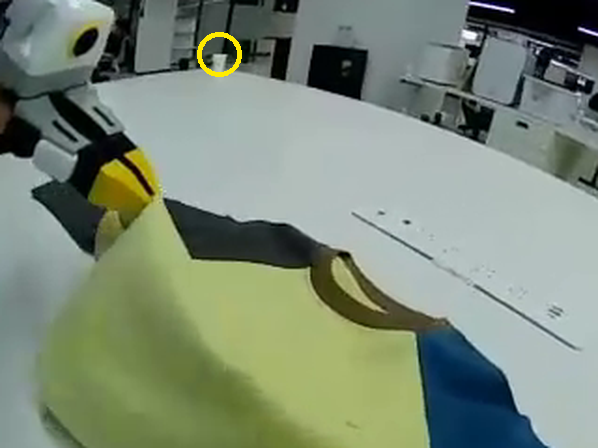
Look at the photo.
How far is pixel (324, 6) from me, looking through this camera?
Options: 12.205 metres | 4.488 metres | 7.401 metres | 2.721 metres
2.721 metres
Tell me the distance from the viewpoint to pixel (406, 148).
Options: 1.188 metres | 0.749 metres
0.749 metres
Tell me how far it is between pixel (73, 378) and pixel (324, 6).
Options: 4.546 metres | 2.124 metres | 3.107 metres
3.107 metres
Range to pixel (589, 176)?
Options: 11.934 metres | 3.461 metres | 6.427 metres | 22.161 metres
3.461 metres
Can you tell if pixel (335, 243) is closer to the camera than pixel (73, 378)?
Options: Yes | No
No
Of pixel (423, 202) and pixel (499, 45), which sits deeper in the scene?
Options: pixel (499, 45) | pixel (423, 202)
pixel (499, 45)
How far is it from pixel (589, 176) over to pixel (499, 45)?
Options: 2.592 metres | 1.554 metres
2.592 metres
